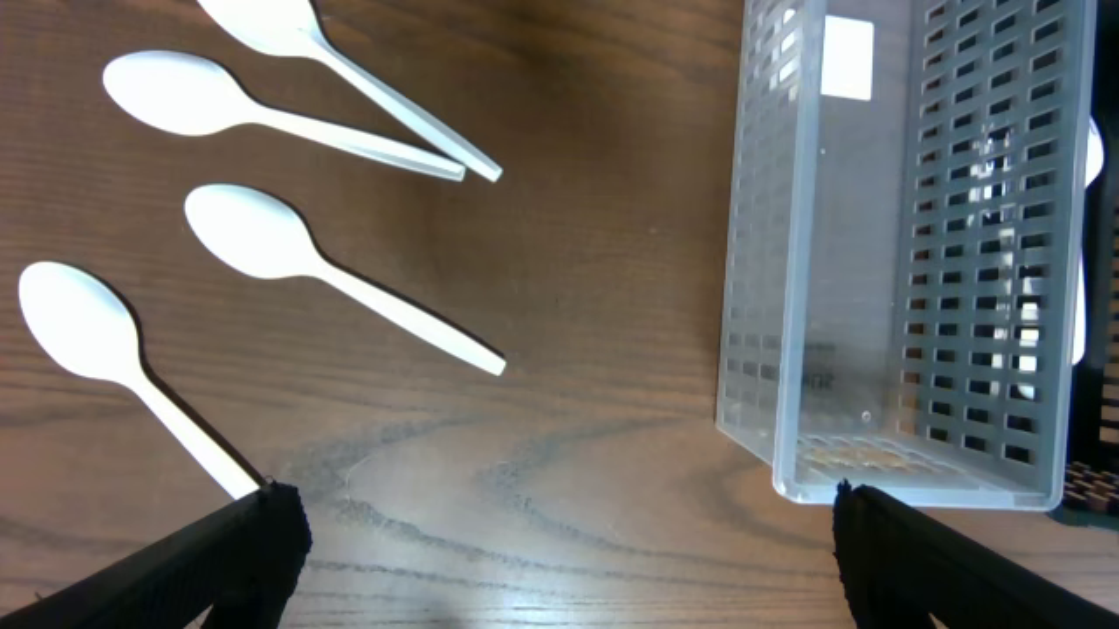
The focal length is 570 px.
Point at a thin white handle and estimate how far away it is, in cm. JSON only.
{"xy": [387, 304], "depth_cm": 27.7}
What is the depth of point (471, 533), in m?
0.284
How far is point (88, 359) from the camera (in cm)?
25.7
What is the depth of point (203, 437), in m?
0.264
